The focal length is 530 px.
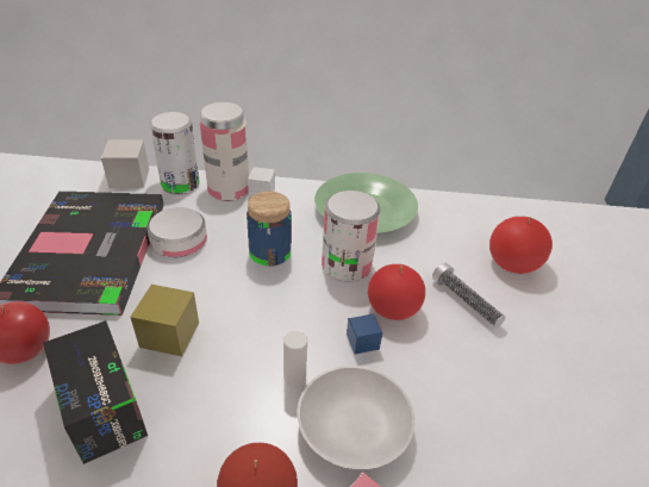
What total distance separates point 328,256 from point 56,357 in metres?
0.360

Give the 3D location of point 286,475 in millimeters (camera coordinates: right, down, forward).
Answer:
(-34, 209, 470)

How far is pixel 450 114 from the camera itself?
2601 mm

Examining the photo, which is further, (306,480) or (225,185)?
(225,185)

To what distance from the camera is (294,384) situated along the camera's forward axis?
0.609 m

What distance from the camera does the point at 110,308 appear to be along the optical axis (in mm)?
679

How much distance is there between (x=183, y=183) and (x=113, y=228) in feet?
0.480

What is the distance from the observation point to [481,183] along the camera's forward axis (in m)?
2.148

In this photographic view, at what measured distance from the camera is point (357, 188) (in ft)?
3.018

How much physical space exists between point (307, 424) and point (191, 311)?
0.661 feet

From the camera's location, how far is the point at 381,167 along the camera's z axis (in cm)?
221.2

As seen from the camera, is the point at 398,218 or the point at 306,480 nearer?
the point at 306,480

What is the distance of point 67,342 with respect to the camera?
0.558 meters

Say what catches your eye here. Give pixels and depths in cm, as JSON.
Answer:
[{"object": "block", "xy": [261, 181], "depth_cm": 87.3}, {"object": "can", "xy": [175, 153], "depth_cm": 84.1}, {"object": "cylinder", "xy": [294, 358], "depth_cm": 57.9}]

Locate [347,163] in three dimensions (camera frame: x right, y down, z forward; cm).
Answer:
(9.2, -33.0, 222.2)

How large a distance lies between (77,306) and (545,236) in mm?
634

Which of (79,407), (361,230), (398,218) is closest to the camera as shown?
(79,407)

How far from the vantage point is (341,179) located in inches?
36.25
